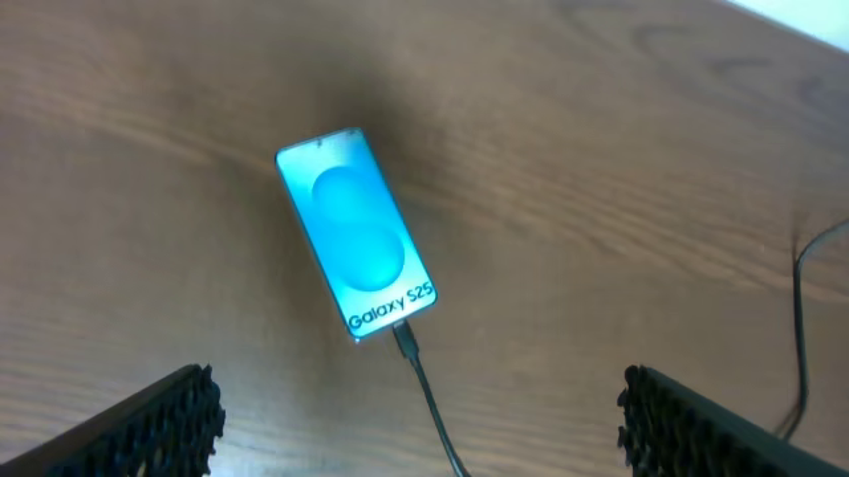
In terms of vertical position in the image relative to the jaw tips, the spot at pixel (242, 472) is further down.
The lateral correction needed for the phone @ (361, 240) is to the left.
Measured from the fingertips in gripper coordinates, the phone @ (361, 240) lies 4.7 cm left, 6.3 cm down and 20.4 cm forward.
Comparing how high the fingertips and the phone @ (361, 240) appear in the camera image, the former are lower.
